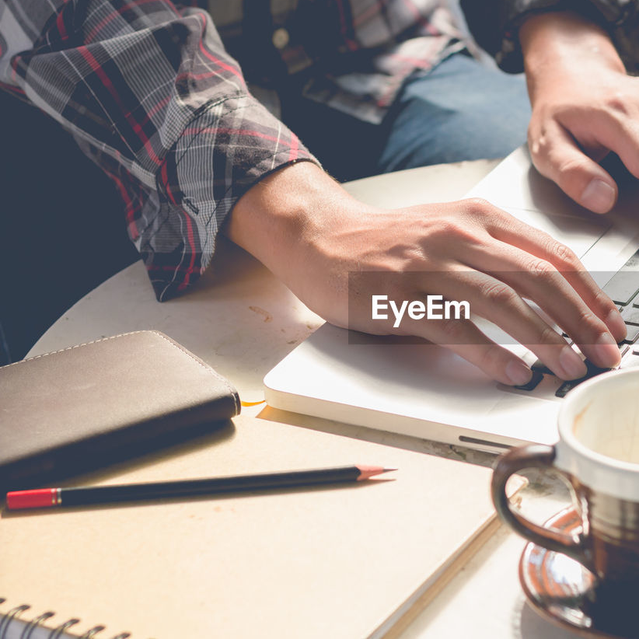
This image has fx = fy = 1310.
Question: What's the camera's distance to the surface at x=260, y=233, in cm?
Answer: ~77.6cm.

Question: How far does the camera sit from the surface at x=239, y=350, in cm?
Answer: ~73.6cm.

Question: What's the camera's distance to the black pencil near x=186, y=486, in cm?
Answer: ~60.8cm.

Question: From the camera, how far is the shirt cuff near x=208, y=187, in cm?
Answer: ~79.2cm.

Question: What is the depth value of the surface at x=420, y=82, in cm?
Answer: ~111.1cm.

